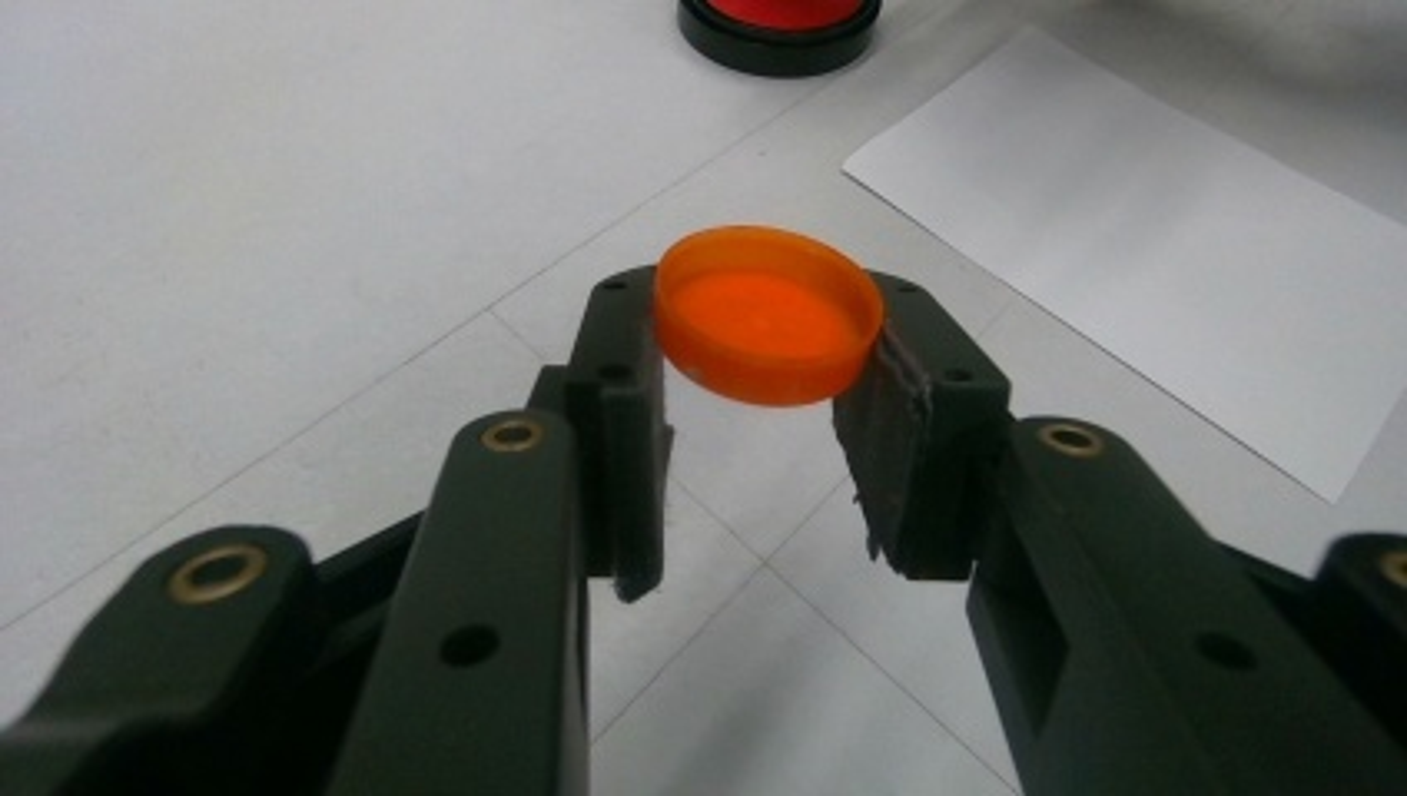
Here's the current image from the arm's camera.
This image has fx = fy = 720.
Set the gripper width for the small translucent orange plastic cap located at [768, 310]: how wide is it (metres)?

0.032

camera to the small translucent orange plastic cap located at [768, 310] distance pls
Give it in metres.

0.107

